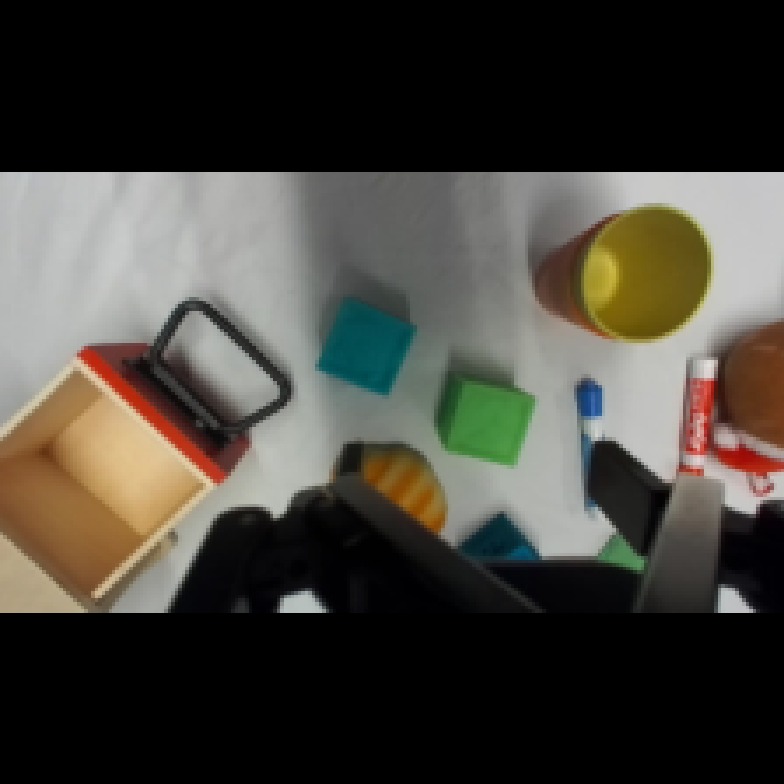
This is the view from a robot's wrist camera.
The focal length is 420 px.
### Answer true or false: the dark loop handle is to the right of the green cube at (481,421). Answer in JSON.
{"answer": "false"}

### If a visual-servo error is the dark loop handle's pixel position minus the green cube at (481,421)'s, does the x part of that error point right or left? Answer in JSON.
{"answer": "left"}

